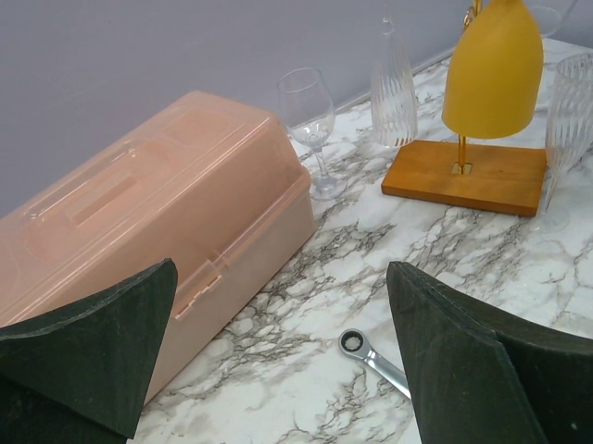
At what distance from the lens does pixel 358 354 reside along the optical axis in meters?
0.412

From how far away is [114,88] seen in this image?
58.2cm

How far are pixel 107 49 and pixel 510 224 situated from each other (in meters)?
0.637

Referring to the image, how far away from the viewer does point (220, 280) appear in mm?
416

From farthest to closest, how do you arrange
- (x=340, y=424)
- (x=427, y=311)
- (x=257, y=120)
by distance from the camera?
1. (x=257, y=120)
2. (x=340, y=424)
3. (x=427, y=311)

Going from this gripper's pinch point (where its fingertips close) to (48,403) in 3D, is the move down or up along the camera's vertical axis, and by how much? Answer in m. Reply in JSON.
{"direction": "down", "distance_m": 0.017}

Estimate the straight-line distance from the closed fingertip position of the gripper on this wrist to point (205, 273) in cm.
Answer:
27.2

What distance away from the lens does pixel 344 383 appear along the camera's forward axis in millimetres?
403

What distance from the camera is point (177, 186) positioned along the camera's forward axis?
0.377 m

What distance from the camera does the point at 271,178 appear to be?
0.438 metres

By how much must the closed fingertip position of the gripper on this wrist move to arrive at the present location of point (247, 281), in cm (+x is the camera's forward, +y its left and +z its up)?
(32.4, 6.0, -5.3)

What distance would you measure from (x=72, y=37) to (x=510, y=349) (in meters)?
0.655

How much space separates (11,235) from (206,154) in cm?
22.4

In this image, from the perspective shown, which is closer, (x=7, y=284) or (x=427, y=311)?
(x=427, y=311)

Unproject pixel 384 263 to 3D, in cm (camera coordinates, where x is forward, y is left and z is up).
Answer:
(49.4, -11.6, -5.0)

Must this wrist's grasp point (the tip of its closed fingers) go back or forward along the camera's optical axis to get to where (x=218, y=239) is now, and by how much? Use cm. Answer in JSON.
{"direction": "forward", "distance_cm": 26.1}

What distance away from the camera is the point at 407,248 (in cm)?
50.0

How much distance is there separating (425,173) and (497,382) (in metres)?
0.523

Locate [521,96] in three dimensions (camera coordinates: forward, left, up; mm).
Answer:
(319, -197, 115)

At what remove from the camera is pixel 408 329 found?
122 millimetres

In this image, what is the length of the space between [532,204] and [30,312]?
566 millimetres

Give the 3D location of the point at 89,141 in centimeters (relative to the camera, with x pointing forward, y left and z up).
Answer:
(61.1, 35.6, 14.5)

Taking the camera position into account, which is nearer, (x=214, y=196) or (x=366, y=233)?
(x=214, y=196)

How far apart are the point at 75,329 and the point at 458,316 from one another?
9.0 cm

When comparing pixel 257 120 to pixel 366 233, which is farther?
pixel 366 233

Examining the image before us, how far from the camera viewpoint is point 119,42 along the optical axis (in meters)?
0.548

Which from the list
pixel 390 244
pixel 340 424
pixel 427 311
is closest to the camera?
pixel 427 311
